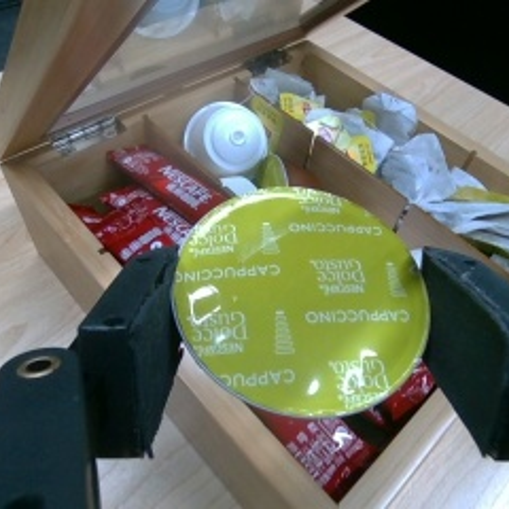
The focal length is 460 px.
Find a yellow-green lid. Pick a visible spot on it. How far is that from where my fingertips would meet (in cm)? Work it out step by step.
Where the fingertips would meet: at (293, 285), depth: about 11.4 cm
Yellow-green lid: at (302, 302), depth: about 8.1 cm
Forward = object depth - fingertip depth = 8.1 - 11.4 = -3.3 cm
Right of the fingertips: about -0.1 cm
Down from the fingertips: about 0.1 cm
Distance = sqrt(forward^2 + right^2 + down^2) = sqrt((-3.3)^2 + (-0.1)^2 + 0.1^2) = 3.3 cm
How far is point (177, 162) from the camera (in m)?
0.255
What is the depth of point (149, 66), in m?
0.232
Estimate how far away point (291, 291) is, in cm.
8.2
